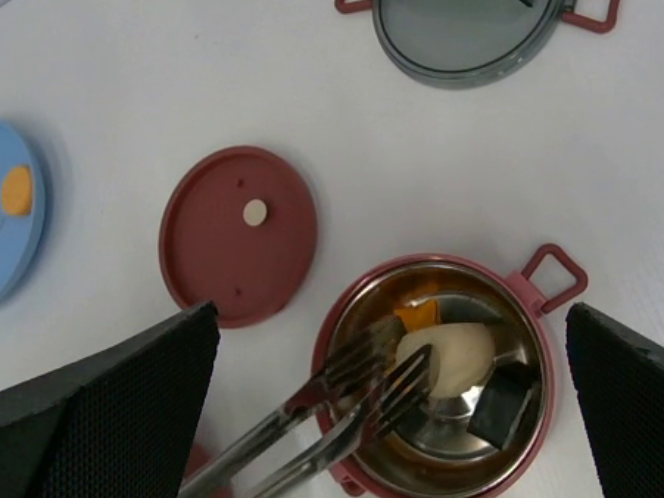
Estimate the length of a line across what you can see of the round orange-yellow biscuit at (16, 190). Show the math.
Actual size ≈ 4.7 cm
Endpoints: (16, 167), (16, 215)
Apparent size = 215 - 167 = 48 px
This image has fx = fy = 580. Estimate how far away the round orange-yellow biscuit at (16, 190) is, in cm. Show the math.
Depth = focal length · actual size / apparent size = 580 · 4.7 / 48 = 56.8 cm
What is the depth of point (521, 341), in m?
0.343
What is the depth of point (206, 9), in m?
0.520
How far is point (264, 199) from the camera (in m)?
0.457
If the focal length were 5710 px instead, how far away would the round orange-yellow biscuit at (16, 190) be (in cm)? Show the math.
Depth = focal length · actual size / apparent size = 5710 · 4.7 / 48 = 559.1 cm
